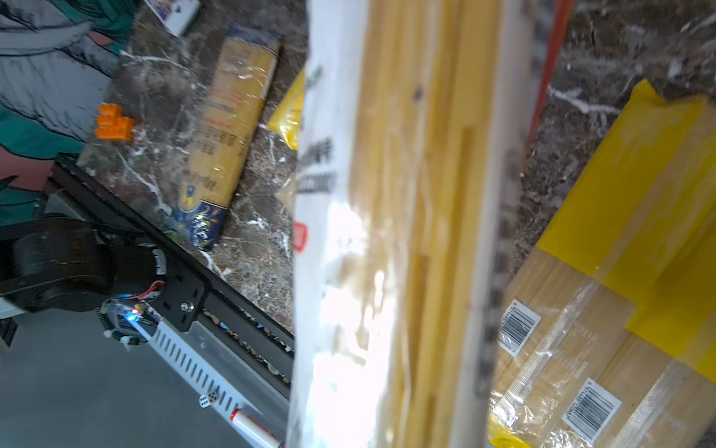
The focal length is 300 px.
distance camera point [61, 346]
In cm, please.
51 centimetres

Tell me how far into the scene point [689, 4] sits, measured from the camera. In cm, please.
24 centimetres

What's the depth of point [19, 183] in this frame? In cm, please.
54 centimetres

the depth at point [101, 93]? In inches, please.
23 inches

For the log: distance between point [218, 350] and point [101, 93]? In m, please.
0.50 metres

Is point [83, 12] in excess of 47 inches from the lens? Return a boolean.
False

